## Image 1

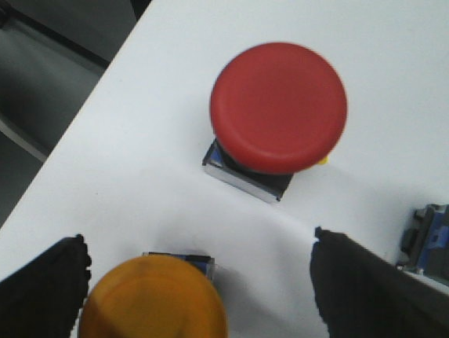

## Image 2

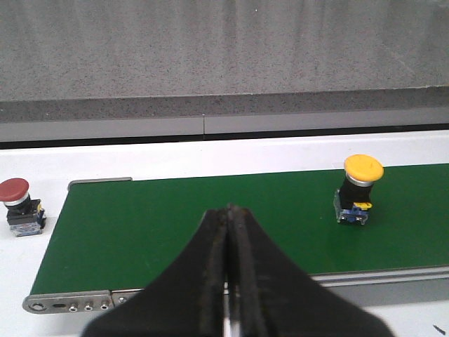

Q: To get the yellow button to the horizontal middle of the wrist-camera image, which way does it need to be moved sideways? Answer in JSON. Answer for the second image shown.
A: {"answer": "left"}
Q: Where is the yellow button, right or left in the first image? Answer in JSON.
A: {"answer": "left"}
